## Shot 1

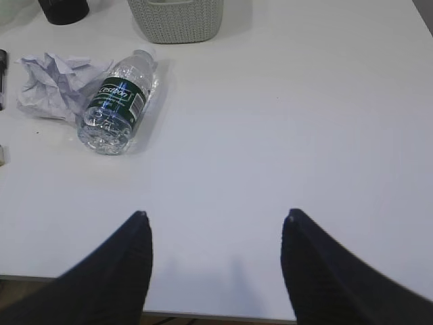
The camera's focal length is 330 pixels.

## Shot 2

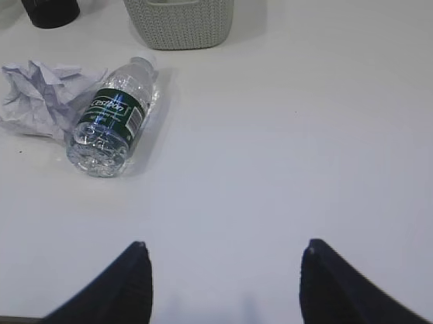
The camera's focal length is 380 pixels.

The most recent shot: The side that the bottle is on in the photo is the left.
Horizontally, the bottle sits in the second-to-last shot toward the left.
